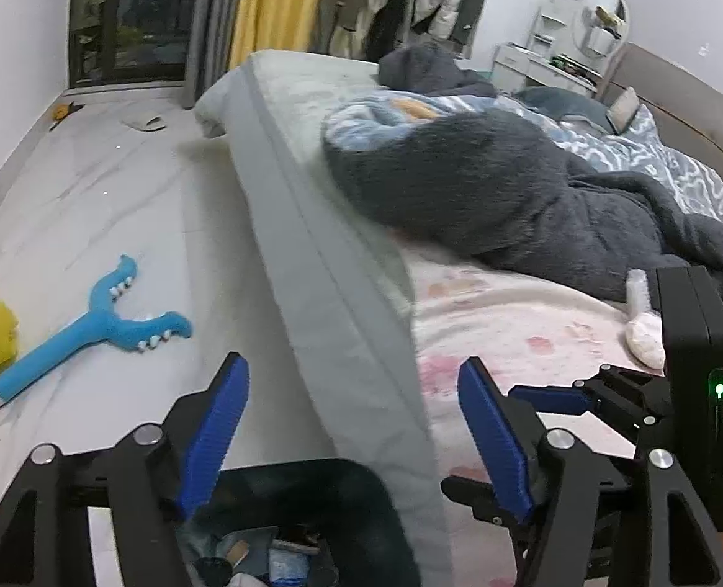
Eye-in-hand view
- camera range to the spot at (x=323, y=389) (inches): 18.3
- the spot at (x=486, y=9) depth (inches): 72.6
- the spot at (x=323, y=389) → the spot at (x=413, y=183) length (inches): 10.8
